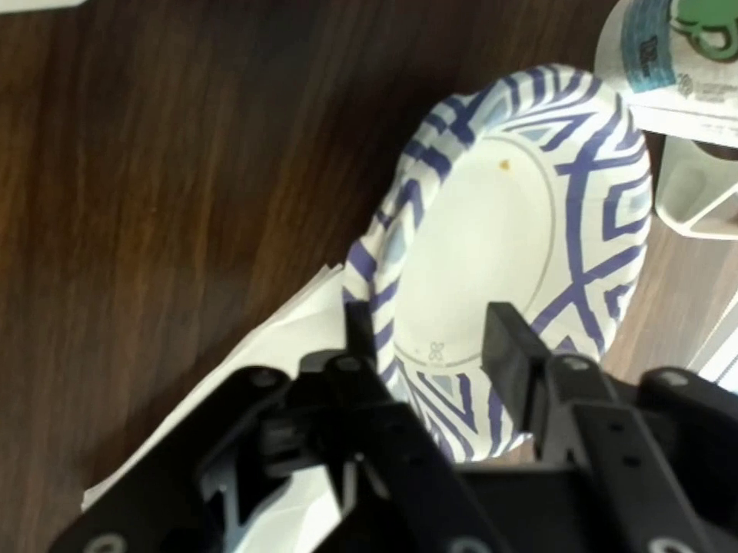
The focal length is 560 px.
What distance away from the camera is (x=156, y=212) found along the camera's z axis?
0.171 meters

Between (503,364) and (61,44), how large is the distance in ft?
0.478

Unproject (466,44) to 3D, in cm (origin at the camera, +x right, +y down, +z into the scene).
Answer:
(3.7, -8.9, 22.0)

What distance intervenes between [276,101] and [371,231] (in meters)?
0.053

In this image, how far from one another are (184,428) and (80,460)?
0.108m

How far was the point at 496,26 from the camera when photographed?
225 millimetres

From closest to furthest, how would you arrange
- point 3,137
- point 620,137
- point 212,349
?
point 3,137 → point 212,349 → point 620,137

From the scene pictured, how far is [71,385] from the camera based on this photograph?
171mm

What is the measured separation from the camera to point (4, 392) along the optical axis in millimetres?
161

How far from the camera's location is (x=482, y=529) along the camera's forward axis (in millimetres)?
73

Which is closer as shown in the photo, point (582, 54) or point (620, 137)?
point (620, 137)

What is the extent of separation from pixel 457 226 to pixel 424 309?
0.036 metres

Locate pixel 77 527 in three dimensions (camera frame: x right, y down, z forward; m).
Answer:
(-0.042, 0.036, 0.078)

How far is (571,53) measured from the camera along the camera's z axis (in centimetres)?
25.3

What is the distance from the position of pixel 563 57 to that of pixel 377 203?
0.109m

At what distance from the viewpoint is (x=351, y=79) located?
19.7 cm

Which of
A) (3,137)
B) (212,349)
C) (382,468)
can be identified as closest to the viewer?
(382,468)

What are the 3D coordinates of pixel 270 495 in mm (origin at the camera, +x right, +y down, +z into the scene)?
(-21, 46, 116)

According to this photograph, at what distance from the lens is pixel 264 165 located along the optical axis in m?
0.187

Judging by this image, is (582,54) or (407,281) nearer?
(407,281)

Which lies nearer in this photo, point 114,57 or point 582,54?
point 114,57

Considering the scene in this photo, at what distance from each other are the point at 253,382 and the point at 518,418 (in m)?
0.069

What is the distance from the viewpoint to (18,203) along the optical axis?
149 mm
